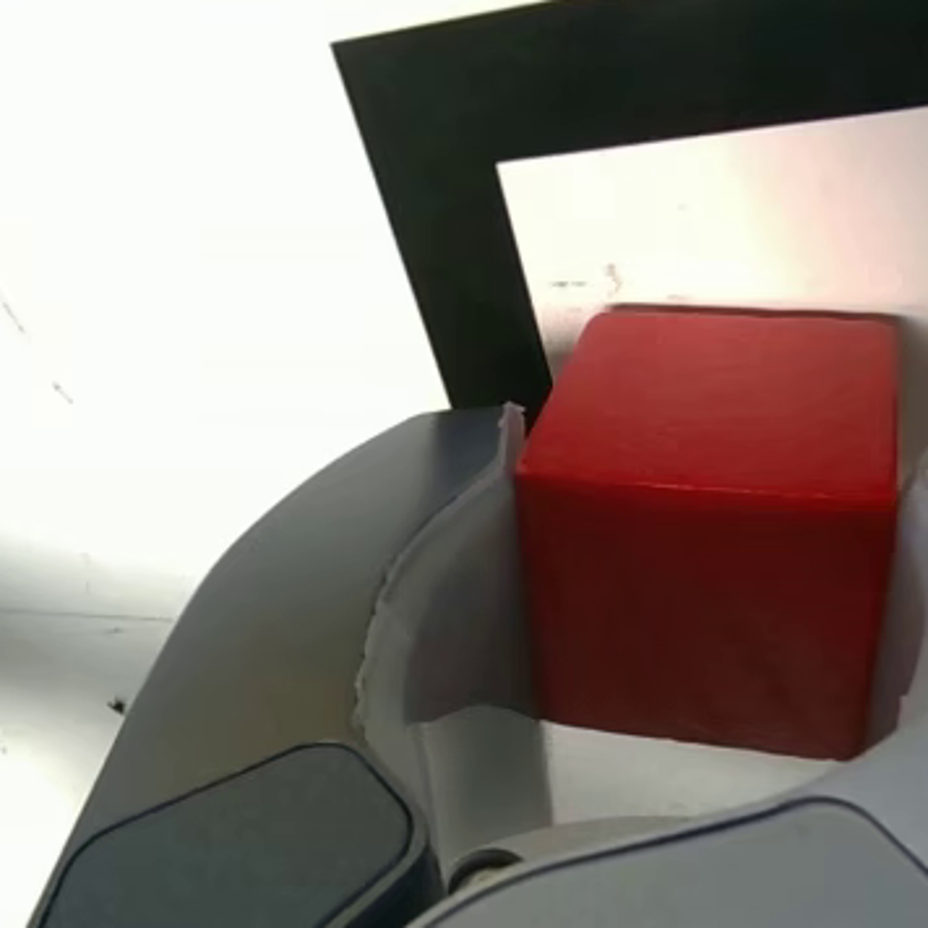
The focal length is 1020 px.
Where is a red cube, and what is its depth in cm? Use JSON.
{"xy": [707, 465], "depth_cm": 10.6}
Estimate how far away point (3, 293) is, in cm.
17.5
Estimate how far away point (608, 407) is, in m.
0.117
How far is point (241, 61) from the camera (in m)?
0.135
